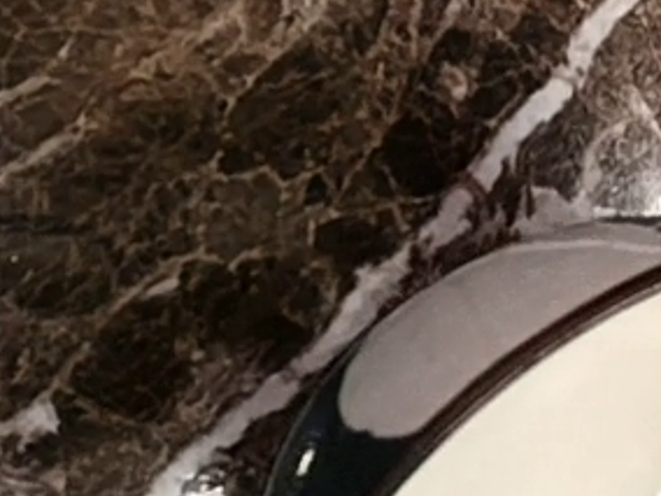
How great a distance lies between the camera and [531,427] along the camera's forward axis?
132mm

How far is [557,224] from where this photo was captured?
0.451ft

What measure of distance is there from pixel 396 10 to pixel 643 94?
0.161ft

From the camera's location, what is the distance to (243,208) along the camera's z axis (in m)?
0.13

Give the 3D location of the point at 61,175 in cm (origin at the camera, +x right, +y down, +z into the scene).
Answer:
(-4.2, -1.1, 12.0)

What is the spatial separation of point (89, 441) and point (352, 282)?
0.05m

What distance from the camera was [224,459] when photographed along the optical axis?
134 millimetres

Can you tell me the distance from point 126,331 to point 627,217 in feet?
0.29

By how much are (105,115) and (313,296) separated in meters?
0.04

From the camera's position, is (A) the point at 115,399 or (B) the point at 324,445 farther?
(A) the point at 115,399

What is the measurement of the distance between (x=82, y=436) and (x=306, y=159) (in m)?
0.06

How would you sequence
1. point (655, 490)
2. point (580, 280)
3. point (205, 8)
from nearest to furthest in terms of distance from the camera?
point (580, 280), point (205, 8), point (655, 490)

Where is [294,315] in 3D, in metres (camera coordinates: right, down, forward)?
(-0.006, 0.011, 0.131)

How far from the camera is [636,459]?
0.453ft

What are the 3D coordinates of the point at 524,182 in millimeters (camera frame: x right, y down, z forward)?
(34, -11, 135)

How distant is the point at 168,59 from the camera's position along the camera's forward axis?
12.0 cm

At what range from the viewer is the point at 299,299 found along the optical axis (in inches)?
5.16

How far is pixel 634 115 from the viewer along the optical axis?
0.14 meters

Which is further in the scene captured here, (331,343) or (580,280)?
(331,343)

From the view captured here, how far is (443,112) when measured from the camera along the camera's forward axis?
0.13 metres

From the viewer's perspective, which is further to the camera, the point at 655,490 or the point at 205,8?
the point at 655,490

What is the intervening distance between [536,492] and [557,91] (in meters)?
0.07

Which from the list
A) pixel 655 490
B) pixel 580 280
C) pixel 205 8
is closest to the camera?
pixel 580 280
